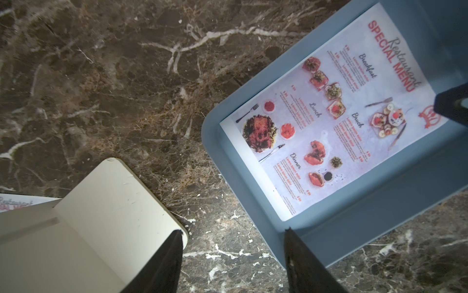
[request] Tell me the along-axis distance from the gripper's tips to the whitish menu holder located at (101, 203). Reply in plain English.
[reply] That'd be 9.0 centimetres.
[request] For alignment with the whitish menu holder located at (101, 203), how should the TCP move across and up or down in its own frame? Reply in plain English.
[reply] Go 16.3 centimetres left and 6.2 centimetres down.
